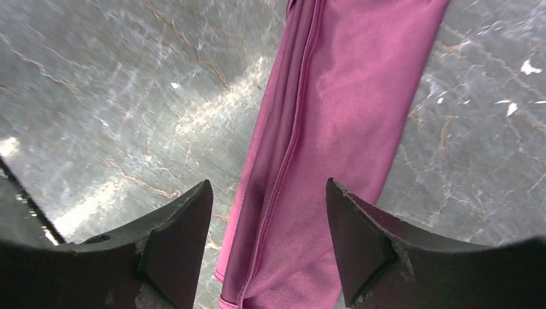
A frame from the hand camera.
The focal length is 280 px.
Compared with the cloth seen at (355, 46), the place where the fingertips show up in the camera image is lower.
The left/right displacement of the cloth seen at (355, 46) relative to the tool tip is 5.3 cm right.
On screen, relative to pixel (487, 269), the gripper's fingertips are higher.
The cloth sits 16.8 cm from the camera.
